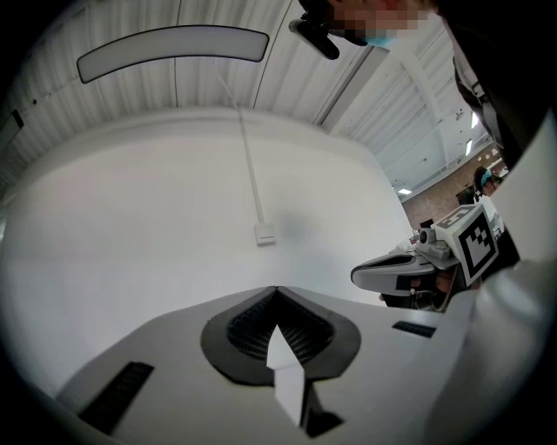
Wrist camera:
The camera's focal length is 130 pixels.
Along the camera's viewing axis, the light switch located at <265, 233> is 53cm out.
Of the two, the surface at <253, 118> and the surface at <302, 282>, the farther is the surface at <253, 118>.
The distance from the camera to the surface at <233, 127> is 80cm.
